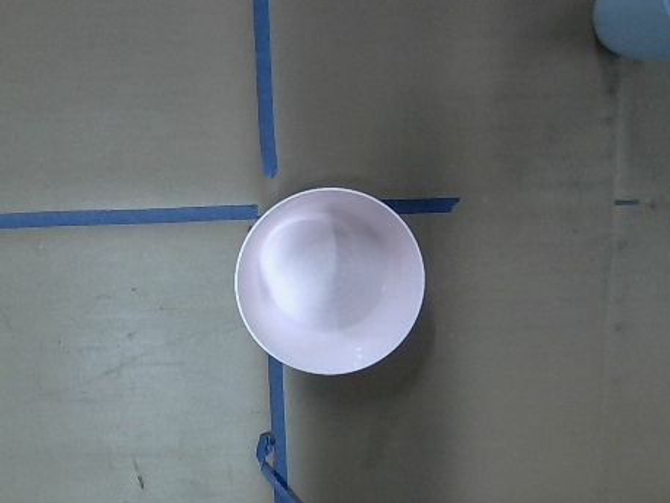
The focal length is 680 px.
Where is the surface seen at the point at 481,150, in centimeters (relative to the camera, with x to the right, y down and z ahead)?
(9.8, -6.8, 46.2)

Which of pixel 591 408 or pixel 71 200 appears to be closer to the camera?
pixel 71 200

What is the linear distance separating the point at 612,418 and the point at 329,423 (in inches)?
8.14

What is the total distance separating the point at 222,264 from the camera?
463 mm

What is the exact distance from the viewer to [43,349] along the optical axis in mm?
464

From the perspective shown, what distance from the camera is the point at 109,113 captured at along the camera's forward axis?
44.3 cm

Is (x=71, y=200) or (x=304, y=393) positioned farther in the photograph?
(x=304, y=393)

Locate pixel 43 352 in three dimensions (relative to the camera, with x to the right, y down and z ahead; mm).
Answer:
(-203, 71, 464)

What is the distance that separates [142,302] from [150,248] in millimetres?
38

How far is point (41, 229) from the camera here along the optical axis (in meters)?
0.451

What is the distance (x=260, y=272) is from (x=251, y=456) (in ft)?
0.455

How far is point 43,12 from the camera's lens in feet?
1.412

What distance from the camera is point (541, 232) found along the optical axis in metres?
0.474

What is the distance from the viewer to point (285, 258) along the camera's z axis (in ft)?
1.511

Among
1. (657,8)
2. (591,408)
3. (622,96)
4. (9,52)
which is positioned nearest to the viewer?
(657,8)

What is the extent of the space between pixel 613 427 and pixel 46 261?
42.1 centimetres

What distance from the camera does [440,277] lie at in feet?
1.555

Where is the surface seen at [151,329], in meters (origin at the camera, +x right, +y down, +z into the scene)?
(-0.127, 0.054, 0.466)

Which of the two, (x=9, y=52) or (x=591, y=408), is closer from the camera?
(x=9, y=52)

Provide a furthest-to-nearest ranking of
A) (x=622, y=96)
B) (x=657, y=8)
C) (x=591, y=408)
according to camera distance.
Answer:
(x=591, y=408) → (x=622, y=96) → (x=657, y=8)

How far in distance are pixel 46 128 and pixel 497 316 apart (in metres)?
0.332

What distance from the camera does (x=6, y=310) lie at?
458mm

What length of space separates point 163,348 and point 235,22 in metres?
0.224
